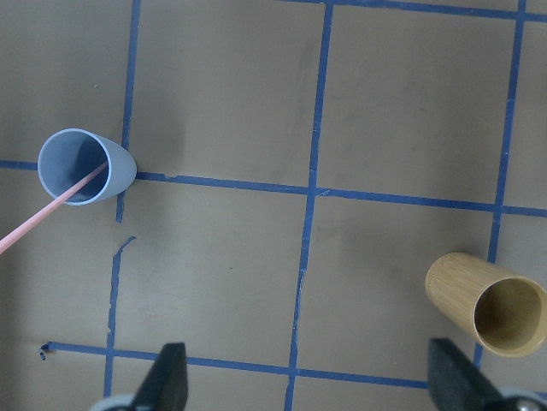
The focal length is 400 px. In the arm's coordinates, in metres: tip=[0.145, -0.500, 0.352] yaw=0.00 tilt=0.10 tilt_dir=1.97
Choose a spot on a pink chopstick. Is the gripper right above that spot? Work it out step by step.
Pink chopstick: pixel (38, 217)
Going straight down, the gripper lands at: (296, 249)
Offset right in the image ≈ -0.249 m
Offset up in the image ≈ 0.050 m
Image right, in the arm's axes = (cos(yaw), sin(yaw)) = (cos(0.00), sin(0.00)) = (1.000, 0.000)
Image up, in the arm's axes = (-sin(yaw), cos(yaw)) = (0.000, 1.000)
Move = offset right * image right + offset up * image up = -0.249 * (1.000, 0.000) + 0.050 * (0.000, 1.000) = (-0.249, 0.050) m
Goal = tip + move = (0.145, -0.500) + (-0.249, 0.050) = (-0.104, -0.450) m
Length of the move = sqrt((-0.249)^2 + 0.050^2) = 0.254 m
Lined up (within 0.02 m)? 0.254 >= 0.02, so no
